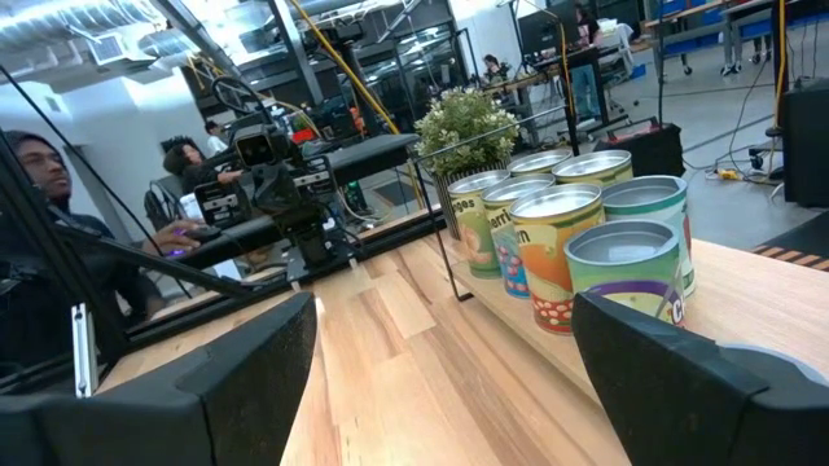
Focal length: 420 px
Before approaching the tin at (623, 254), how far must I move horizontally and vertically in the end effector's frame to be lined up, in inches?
right: 4.6 inches / down: 1.7 inches
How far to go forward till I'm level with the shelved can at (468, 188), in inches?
13.0 inches
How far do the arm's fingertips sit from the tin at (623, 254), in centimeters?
18.7 centimeters
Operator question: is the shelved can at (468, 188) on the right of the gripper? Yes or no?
yes
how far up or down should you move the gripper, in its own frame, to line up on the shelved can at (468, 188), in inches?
down: 2.0 inches
